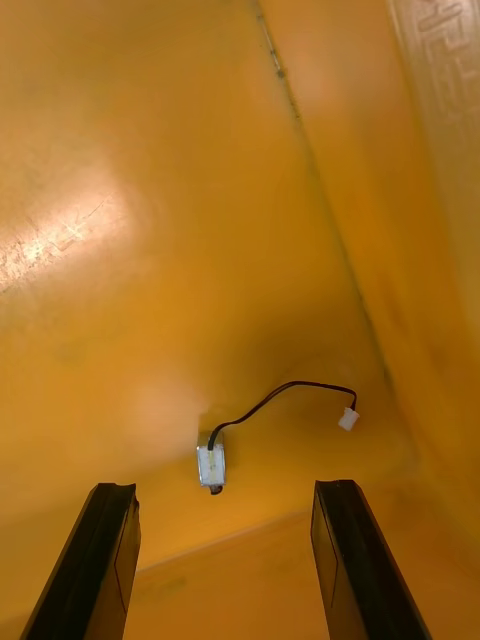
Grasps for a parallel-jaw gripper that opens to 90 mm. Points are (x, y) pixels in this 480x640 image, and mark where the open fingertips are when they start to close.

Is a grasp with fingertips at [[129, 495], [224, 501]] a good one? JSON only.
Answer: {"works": false, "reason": "slips"}

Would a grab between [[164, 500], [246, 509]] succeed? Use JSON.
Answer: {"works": false, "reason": "misses"}

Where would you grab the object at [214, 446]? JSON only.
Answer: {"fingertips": [[172, 456], [250, 455]]}

